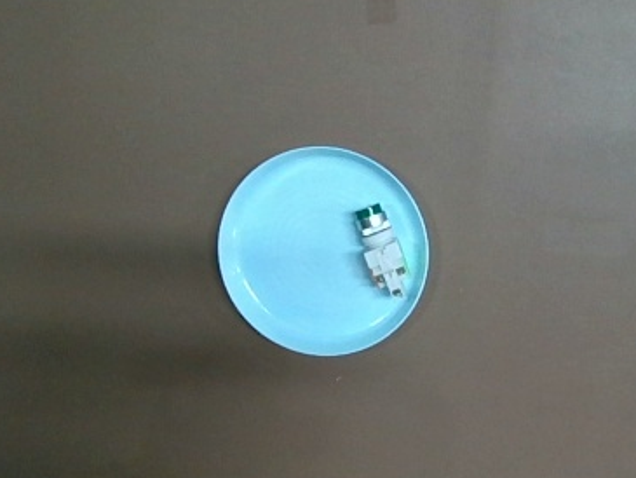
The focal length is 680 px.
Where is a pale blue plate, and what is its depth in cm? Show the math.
Position in the image: (295, 273)
Endpoints: (218, 251), (427, 251)
Apparent size = 427 - 218 = 209 px
Physical size ~ 18.4 cm
Depth = focal length * physical size / apparent size = 680 * 18.4 / 209 = 59.9 cm
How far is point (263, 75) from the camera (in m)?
0.572
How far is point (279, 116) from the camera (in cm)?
57.9
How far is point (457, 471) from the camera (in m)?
0.642
